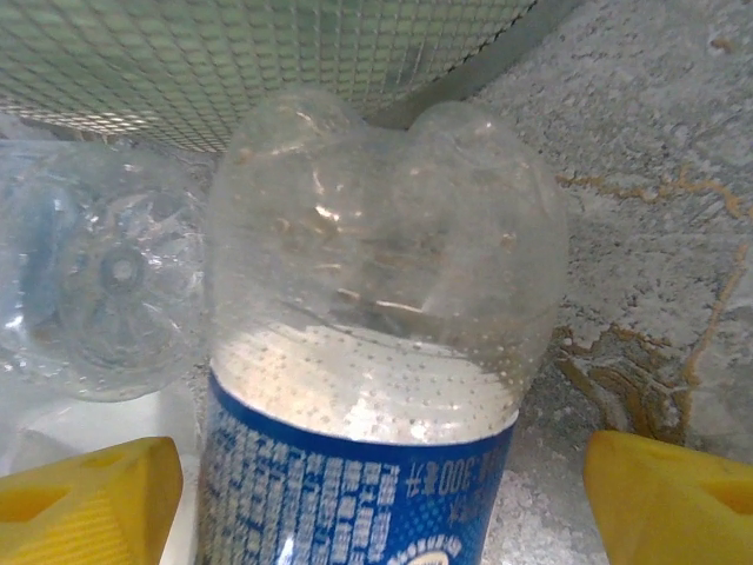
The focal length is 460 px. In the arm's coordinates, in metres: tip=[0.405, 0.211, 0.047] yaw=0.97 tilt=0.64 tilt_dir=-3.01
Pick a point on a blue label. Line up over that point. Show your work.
Blue label: at (291, 494)
Going straight down, the gripper lands at: (383, 457)
Error right in the picture ≈ 0.002 m
Error up in the picture ≈ 0.006 m, after correcting for the viewing angle (in raw pixels, the point is below the landing spot)
Picture right, in the arm's axes = (cos(yaw), sin(yaw)) = (cos(0.97), sin(0.97)) = (0.565, 0.825)
Picture up, in the arm's axes = (-sin(yaw), cos(yaw)) = (-0.825, 0.565)
Move = error right * picture right + error up * picture up = 0.002 * (0.565, 0.825) + 0.006 * (-0.825, 0.565) = (-0.004, 0.005) m
New position = tip + move = (0.405, 0.211) + (-0.004, 0.005) = (0.401, 0.216) m
Length of the move = sqrt((-0.004)^2 + 0.005^2) = 0.006 m
Lined up to begin with (within 0.02 m)? 0.006 < 0.02, so yes
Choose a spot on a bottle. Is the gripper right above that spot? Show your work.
Bottle: at (102, 223)
Going straight down, the gripper lands at: (383, 457)
Error right in the picture ≈ -0.068 m
Error up in the picture ≈ 0.052 m
Picture right, in the arm's axes = (cos(yaw), sin(yaw)) = (cos(0.97), sin(0.97)) = (0.565, 0.825)
Picture up, in the arm's axes = (-sin(yaw), cos(yaw)) = (-0.825, 0.565)
Move = error right * picture right + error up * picture up = -0.068 * (0.565, 0.825) + 0.052 * (-0.825, 0.565) = (-0.081, -0.027) m
New position = tip + move = (0.405, 0.211) + (-0.081, -0.027) = (0.324, 0.184) m
Length of the move = sqrt((-0.081)^2 + (-0.027)^2) = 0.085 m
Lined up (within 0.02 m)? 0.085 >= 0.02, so no
